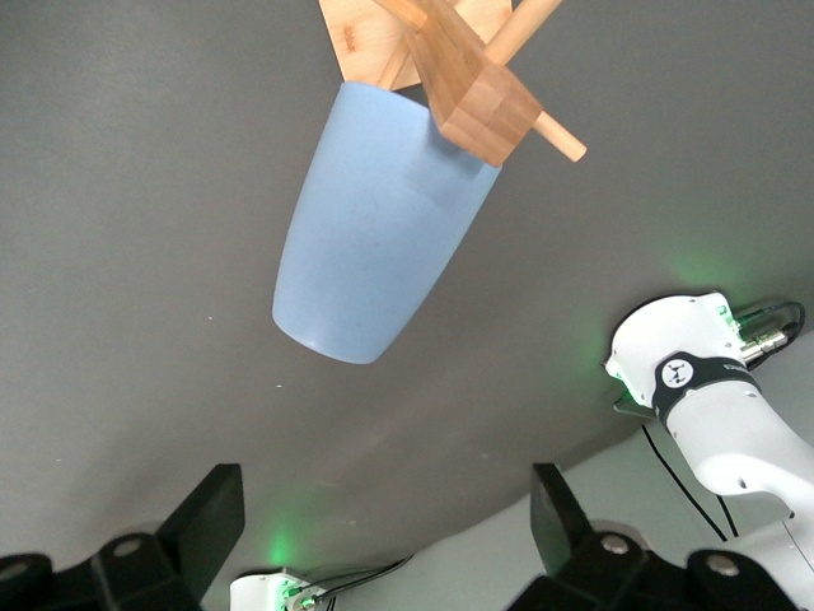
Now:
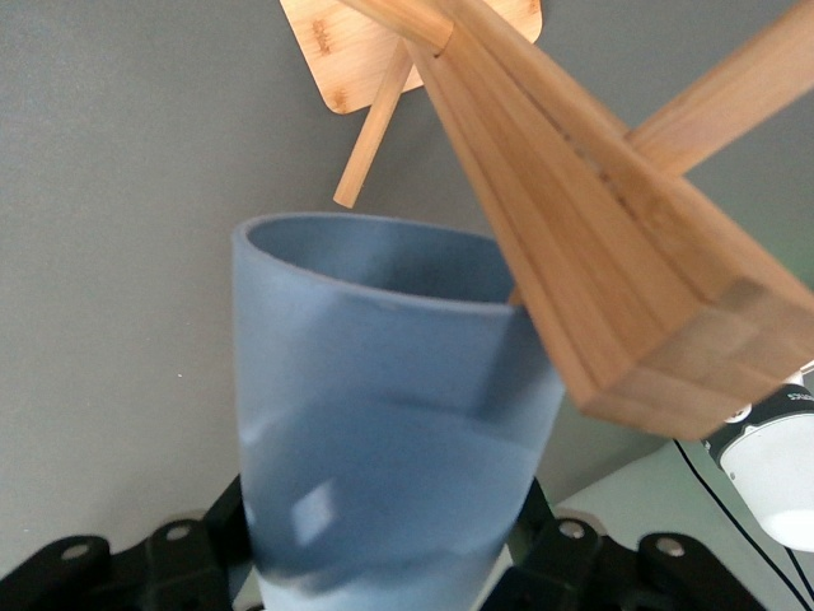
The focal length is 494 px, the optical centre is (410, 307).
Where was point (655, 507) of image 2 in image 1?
[623, 487]
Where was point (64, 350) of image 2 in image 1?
[120, 285]
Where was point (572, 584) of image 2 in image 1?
on the gripper
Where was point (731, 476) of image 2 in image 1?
[675, 435]
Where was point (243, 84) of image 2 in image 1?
[289, 71]
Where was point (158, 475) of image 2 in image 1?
[180, 416]
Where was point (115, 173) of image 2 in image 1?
[184, 135]
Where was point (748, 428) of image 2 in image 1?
[688, 391]
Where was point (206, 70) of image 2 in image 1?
[262, 59]
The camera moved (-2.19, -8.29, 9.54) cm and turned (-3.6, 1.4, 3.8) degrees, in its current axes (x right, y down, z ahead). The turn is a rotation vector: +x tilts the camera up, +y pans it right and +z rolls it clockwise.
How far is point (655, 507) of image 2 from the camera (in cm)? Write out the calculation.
In image 1: (623, 487)
Lens distortion: small
With the camera's turn undone = (623, 487) rotated by (3.6, -1.4, -3.8) degrees = (615, 437)
Parallax in y = 437 − 507 = -70 px
Pixels from centre = 437 − 307 = 130 px
Depth = (focal length × move down − pixels from centre × move ahead) / parallax = (494 × (-8.29) − 130 × 9.54) / (-70) = (-4095.26 − 1240.2) / (-70) = -5335.46 / (-70) = 76.2 cm
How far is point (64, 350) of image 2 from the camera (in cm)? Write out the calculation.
In image 1: (120, 285)
Lens distortion: small
With the camera's turn undone = (120, 285) rotated by (3.6, -1.4, -3.8) degrees = (101, 273)
Parallax in y = 273 − 350 = -77 px
Pixels from centre = 273 − 307 = -34 px
Depth = (focal length × move down − pixels from centre × move ahead) / parallax = (494 × (-8.29) − (-34) × 9.54) / (-77) = (-4095.26 − (-324.36)) / (-77) = -3770.9 / (-77) = 49.0 cm
